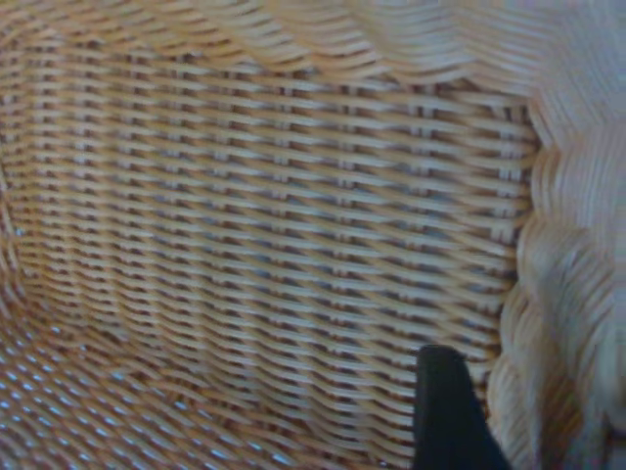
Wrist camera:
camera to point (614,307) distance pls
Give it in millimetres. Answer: 156 mm or so.
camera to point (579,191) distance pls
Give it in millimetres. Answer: 153 mm or so.
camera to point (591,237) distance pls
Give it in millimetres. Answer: 155 mm or so.
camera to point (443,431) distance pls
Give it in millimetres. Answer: 91 mm or so.
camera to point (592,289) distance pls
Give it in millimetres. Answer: 158 mm or so.
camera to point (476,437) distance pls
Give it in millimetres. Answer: 90 mm or so.
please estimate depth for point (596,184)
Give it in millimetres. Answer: Looks like 151 mm.
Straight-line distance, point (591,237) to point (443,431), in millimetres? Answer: About 88 mm, straight-line.
